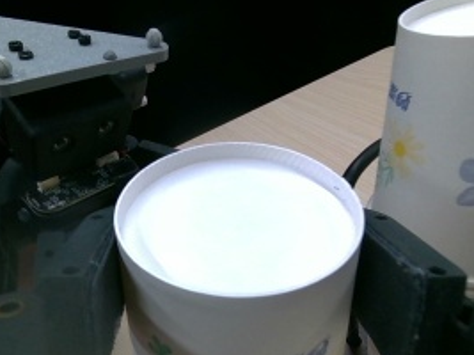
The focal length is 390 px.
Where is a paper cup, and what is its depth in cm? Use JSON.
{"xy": [238, 215], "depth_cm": 7.9}
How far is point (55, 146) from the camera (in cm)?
14.0
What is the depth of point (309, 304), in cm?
6.6
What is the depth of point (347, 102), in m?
0.482
